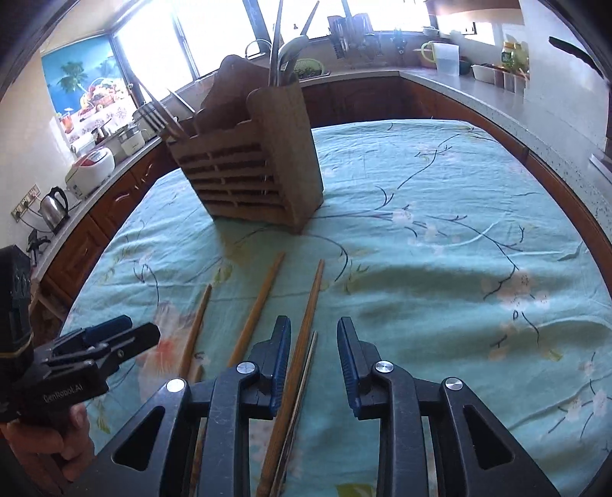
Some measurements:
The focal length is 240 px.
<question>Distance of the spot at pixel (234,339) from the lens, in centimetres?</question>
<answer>The camera is 16.7cm from the spot at pixel (234,339).</answer>
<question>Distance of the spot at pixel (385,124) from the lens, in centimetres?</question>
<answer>The camera is 36.2cm from the spot at pixel (385,124).</answer>
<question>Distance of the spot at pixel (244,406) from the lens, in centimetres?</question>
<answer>The camera is 6.2cm from the spot at pixel (244,406).</answer>
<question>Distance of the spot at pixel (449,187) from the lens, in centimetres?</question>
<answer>The camera is 22.0cm from the spot at pixel (449,187).</answer>
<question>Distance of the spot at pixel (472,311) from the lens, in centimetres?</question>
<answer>The camera is 13.2cm from the spot at pixel (472,311).</answer>
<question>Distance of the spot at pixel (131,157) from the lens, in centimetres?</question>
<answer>The camera is 102.2cm from the spot at pixel (131,157).</answer>
